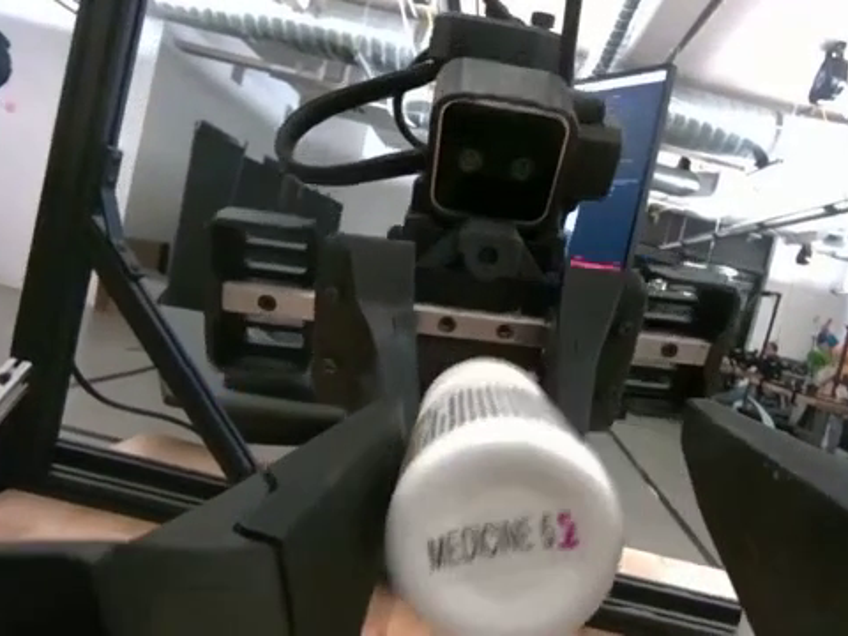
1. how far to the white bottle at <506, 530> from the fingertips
0.03 meters
